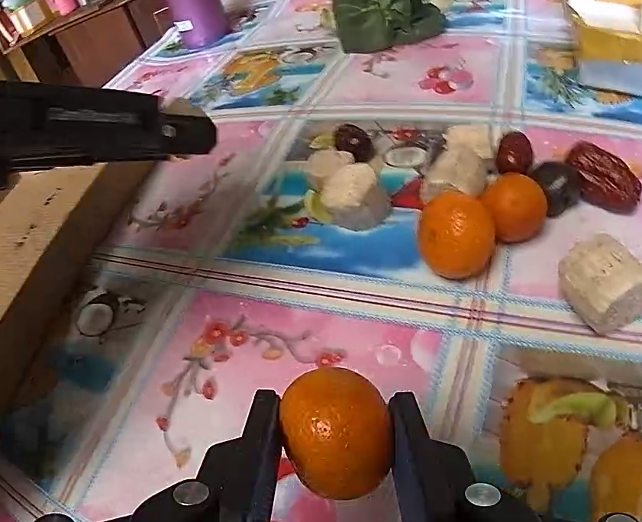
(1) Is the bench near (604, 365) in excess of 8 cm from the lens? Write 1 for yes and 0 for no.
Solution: 1
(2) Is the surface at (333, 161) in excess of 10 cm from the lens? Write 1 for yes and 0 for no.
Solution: 1
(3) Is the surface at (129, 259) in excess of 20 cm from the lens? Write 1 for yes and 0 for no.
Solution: 1
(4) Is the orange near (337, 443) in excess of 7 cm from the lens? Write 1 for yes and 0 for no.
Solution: 1
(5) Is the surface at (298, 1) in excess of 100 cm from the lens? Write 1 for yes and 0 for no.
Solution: 0
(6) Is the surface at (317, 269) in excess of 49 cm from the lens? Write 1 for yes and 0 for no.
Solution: 0
